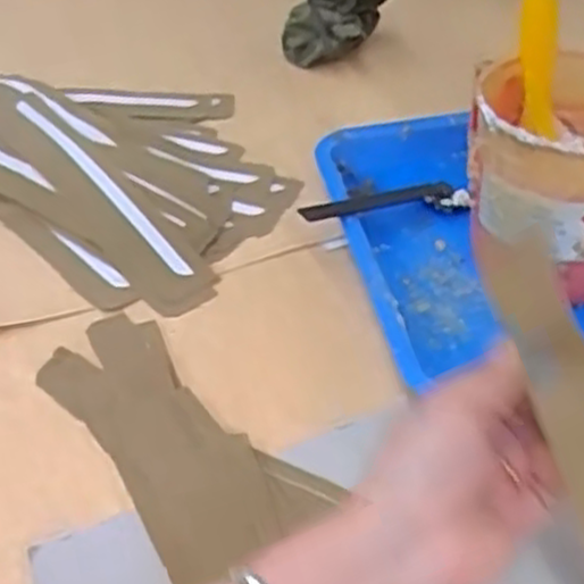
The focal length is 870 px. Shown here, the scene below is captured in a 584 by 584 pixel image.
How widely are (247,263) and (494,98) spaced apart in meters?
0.200

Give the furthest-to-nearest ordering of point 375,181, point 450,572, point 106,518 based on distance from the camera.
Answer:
point 375,181 > point 106,518 > point 450,572

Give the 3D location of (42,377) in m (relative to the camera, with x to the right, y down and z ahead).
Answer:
(-0.147, 0.051, 0.527)

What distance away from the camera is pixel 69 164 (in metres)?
0.636

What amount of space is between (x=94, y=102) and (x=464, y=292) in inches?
14.21

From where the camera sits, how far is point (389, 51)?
79.8 centimetres

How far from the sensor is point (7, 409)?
1.675 feet

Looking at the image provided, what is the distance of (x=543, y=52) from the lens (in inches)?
21.30

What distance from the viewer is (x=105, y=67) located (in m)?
1.112

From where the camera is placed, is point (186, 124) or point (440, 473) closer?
point (440, 473)

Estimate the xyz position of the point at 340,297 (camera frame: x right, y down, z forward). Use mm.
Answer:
(33, 3, 587)

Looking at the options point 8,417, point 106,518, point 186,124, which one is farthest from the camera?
point 186,124

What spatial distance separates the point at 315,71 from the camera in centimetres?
79.2

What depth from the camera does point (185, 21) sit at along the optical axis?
3.501ft

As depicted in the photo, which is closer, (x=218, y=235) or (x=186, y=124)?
(x=218, y=235)

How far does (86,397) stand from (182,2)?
66.9cm

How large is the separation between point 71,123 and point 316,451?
0.340 meters

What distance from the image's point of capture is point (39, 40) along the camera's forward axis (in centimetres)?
104.6

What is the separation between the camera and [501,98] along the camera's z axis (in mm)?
566

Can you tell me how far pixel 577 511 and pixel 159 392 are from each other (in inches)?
9.67

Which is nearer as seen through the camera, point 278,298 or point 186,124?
point 278,298

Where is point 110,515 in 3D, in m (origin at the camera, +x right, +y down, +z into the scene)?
(-0.094, 0.116, 0.462)

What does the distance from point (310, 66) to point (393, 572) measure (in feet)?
1.843
